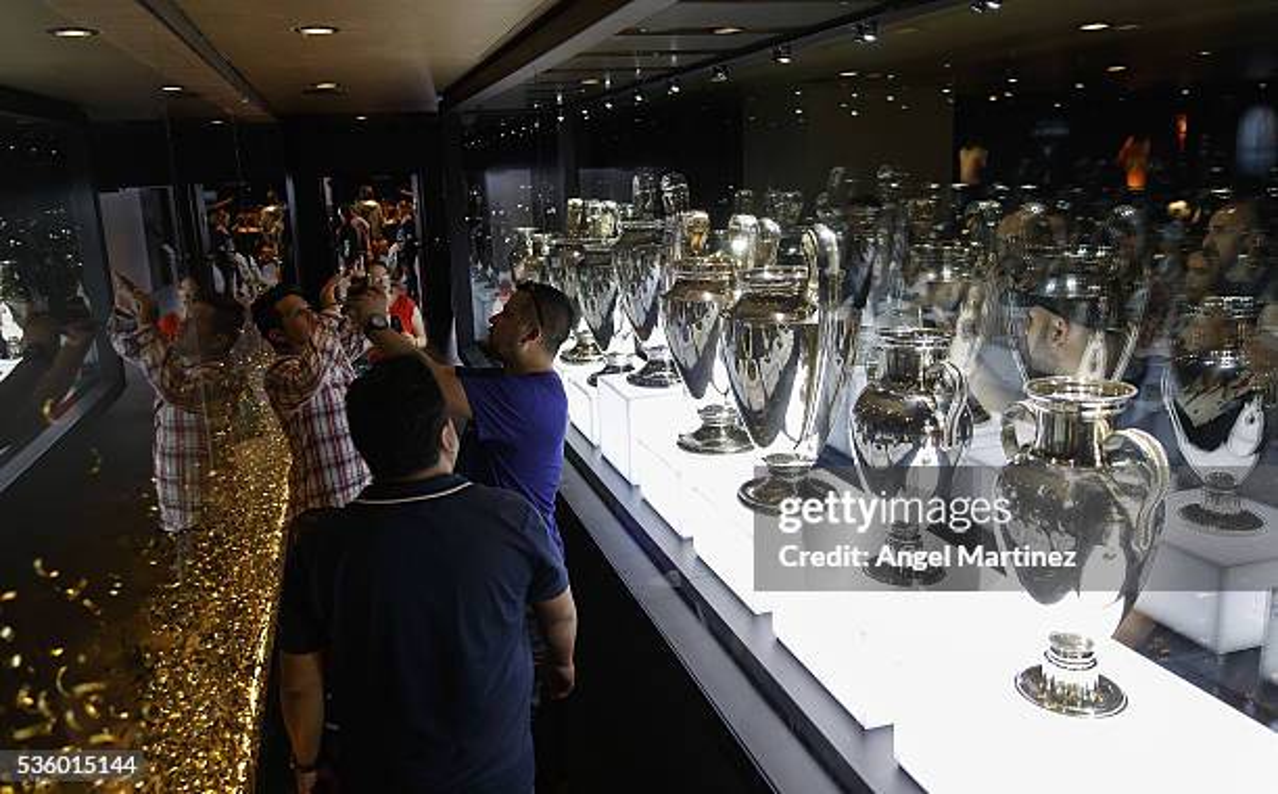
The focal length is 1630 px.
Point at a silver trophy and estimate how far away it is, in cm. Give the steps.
Pixel: (1078, 521)
Endpoints: (1078, 713), (1082, 379)
Size in pixels = √((1082 - 1078)² + (713 - 379)²) = 334 px
Real size ≈ 57.0 cm
Depth = focal length × real size / size in pixels = 1630 × 57.0 / 334 = 278.2 cm
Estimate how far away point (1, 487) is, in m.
2.822
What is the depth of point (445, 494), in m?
3.216
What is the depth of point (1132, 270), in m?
3.992
